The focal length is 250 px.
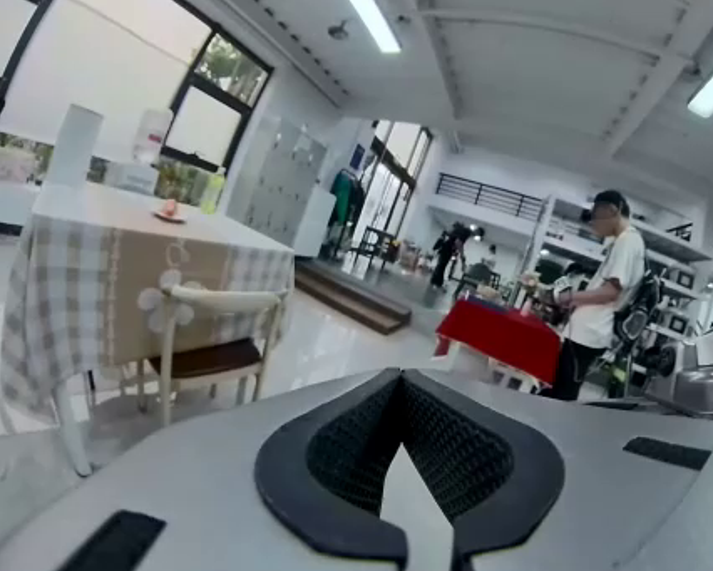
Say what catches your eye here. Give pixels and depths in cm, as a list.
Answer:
- chair (198, 335): 74.1 cm

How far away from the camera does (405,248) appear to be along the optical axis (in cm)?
444.1

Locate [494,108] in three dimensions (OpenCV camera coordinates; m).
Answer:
(1.583, -2.061, 2.238)

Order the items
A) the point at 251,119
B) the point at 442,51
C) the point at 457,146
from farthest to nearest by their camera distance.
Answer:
1. the point at 457,146
2. the point at 251,119
3. the point at 442,51

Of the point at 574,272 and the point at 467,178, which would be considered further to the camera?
the point at 467,178

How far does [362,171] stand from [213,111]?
9.039 ft

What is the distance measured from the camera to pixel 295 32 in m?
2.133

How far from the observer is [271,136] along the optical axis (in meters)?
2.515

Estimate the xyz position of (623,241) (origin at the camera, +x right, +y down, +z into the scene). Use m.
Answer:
(1.093, -0.140, 0.700)

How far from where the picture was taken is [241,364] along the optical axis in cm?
82.9

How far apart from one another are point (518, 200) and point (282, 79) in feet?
13.142

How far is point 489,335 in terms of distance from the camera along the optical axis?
4.089 feet

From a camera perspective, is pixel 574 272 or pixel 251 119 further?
pixel 251 119

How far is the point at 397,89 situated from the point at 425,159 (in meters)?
1.696

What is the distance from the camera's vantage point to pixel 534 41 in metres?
1.116

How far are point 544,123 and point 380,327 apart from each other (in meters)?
2.999

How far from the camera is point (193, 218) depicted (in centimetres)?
83.6

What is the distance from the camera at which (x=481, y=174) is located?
3.757 metres
